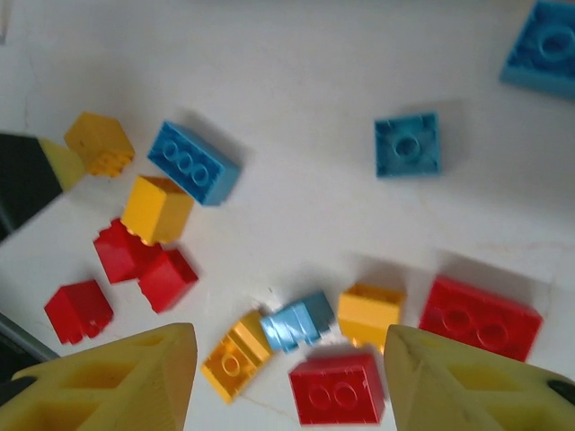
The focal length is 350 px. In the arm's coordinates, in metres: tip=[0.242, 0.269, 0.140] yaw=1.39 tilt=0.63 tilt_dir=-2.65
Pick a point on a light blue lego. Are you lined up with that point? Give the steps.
Light blue lego: pixel (296, 320)
Spot straight below the gripper: (379, 275)
Offset right in the image ≈ -0.039 m
Offset up in the image ≈ -0.023 m
Image right, in the arm's axes = (cos(yaw), sin(yaw)) = (cos(1.39), sin(1.39)) = (0.180, 0.984)
Image up, in the arm's axes = (-sin(yaw), cos(yaw)) = (-0.984, 0.180)
Move = offset right × image right + offset up × image up = -0.039 × (0.180, 0.984) + (-0.023) × (-0.984, 0.180) = (0.016, -0.043) m
New position = tip + move = (0.242, 0.269) + (0.016, -0.043) = (0.258, 0.226) m
Distance to move = √(0.016² + (-0.043)²) = 0.046 m
Lined up (within 0.02 m)? 0.046 ≥ 0.02, so no
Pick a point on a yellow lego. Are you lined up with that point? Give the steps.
Yellow lego: pixel (232, 355)
Spot straight below the gripper: (379, 275)
Offset right in the image ≈ -0.090 m
Offset up in the image ≈ -0.055 m
Image right, in the arm's axes = (cos(yaw), sin(yaw)) = (cos(1.39), sin(1.39)) = (0.180, 0.984)
Image up, in the arm's axes = (-sin(yaw), cos(yaw)) = (-0.984, 0.180)
Move = offset right × image right + offset up × image up = -0.090 × (0.180, 0.984) + (-0.055) × (-0.984, 0.180) = (0.038, -0.098) m
New position = tip + move = (0.242, 0.269) + (0.038, -0.098) = (0.280, 0.171) m
Distance to move = √(0.038² + (-0.098)²) = 0.105 m
Lined up (within 0.02 m)? 0.105 ≥ 0.02, so no
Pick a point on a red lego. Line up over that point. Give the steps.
Red lego: pixel (339, 387)
Spot straight below the gripper: (379, 275)
Offset right in the image ≈ -0.017 m
Offset up in the image ≈ -0.061 m
Image right, in the arm's axes = (cos(yaw), sin(yaw)) = (cos(1.39), sin(1.39)) = (0.180, 0.984)
Image up, in the arm's axes = (-sin(yaw), cos(yaw)) = (-0.984, 0.180)
Move = offset right × image right + offset up × image up = -0.017 × (0.180, 0.984) + (-0.061) × (-0.984, 0.180) = (0.057, -0.028) m
New position = tip + move = (0.242, 0.269) + (0.057, -0.028) = (0.299, 0.241) m
Distance to move = √(0.057² + (-0.028)²) = 0.064 m
Lined up already (within 0.02 m)? 0.064 ≥ 0.02, so no
